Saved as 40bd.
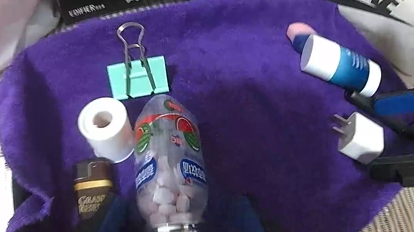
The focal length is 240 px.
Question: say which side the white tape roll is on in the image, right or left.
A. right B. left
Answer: B. left

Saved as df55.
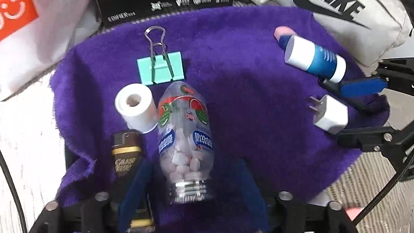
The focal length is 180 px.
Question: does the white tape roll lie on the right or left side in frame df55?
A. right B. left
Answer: B. left

